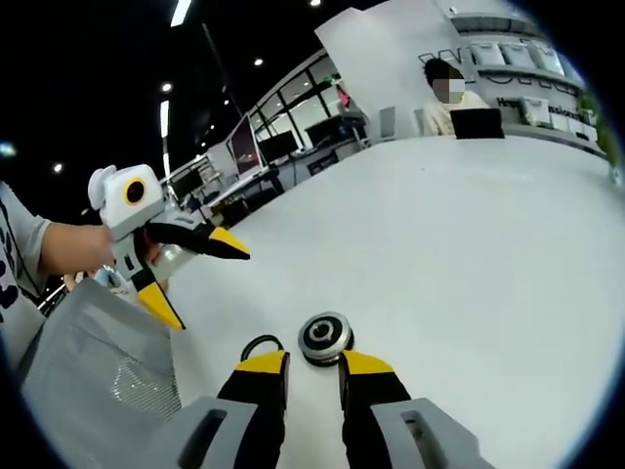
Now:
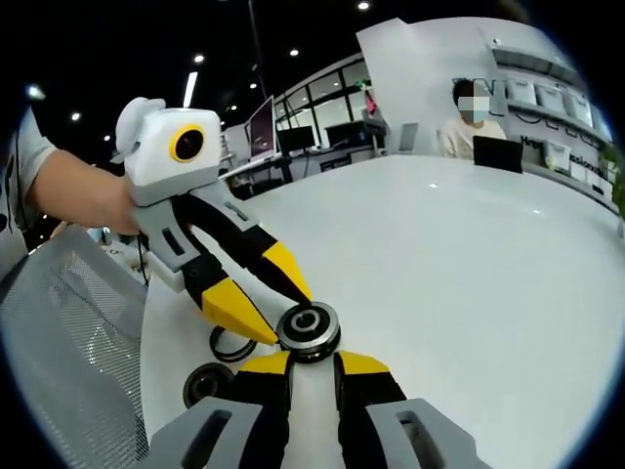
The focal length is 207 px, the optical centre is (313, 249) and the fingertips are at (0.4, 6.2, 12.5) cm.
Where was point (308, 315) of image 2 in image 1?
[322, 325]
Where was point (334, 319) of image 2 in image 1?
[346, 326]
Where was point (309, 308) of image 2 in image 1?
[322, 319]
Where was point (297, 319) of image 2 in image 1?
[314, 331]
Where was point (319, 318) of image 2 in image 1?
[333, 326]
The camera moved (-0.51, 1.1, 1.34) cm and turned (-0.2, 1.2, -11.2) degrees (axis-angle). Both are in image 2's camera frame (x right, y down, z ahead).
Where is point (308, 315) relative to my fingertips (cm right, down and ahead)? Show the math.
In image 1: (322, 325)
Lens distortion: small
Corrected for the turn = (322, 325) rotated by (0.2, -1.2, 11.2) degrees = (303, 324)
Disparity in y = 324 − 315 = 9 px, too small to triangulate
Depth by eye ≈ 13.7 cm
Right of the camera = (x − centre x) × depth ÷ focal length = (308 − 313) × 13.7 ÷ 207 = -0.3 cm
Down from the camera = (y − centre y) × depth ÷ focal length = (315 − 249) × 13.7 ÷ 207 = 4.4 cm
From the fingertips = (right, down, depth) − fingertips = (-0.3, 4.4, 13.7) − (0.4, 6.2, 12.5) = (-0.7, -1.8, 1.2) cm
Between the fingers? maybe
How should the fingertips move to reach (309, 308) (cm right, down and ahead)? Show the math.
In image 1: (322, 319)
Lens distortion: small
Corrected for the turn = (322, 319) rotated by (0.2, -1.2, 11.2) degrees = (304, 318)
Disparity in y = 318 − 308 = 10 px
Pixels from centre = 318 − 249 = 69 px
Depth = (focal length × move down − pixels from centre × move ahead) ÷ disparity = (207 × 1.1 − 69 × 1.34) ÷ 10 = (227.7 − 92.46) ÷ 10 = 135.24 ÷ 10 = 13.5 cm
Right of the camera = (x − centre x) × depth ÷ focal length = (309 − 313) × 13.5 ÷ 207 = -0.3 cm
Down from the camera = (y − centre y) × depth ÷ focal length = (308 − 249) × 13.5 ÷ 207 = 3.8 cm
From the fingertips = (right, down, depth) − fingertips = (-0.3, 3.8, 13.5) − (0.4, 6.2, 12.5) = (-0.7, -2.4, 1.0) cm
Between the fingers? no
